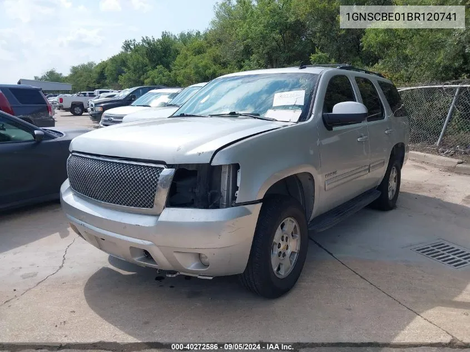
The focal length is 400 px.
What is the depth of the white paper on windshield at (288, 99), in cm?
387.3
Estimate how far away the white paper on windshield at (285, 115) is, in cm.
371.3
